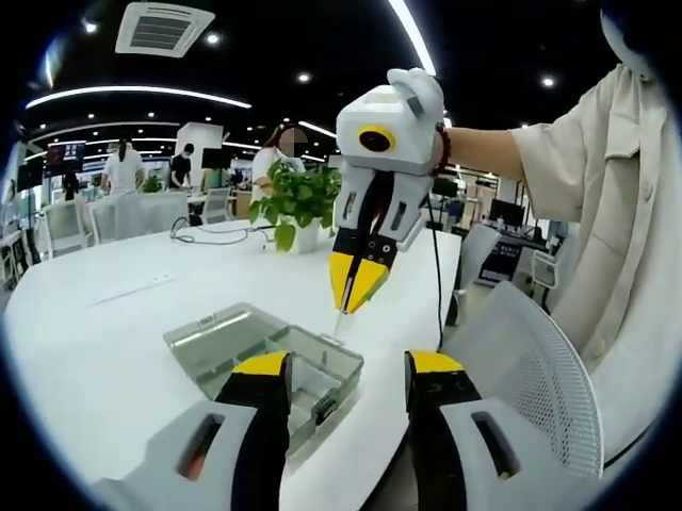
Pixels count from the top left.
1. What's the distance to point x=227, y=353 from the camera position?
9.2 inches
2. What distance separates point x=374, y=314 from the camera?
17.0 inches
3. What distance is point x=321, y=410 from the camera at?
6.7 inches
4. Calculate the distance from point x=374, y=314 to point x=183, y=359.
13.6 inches
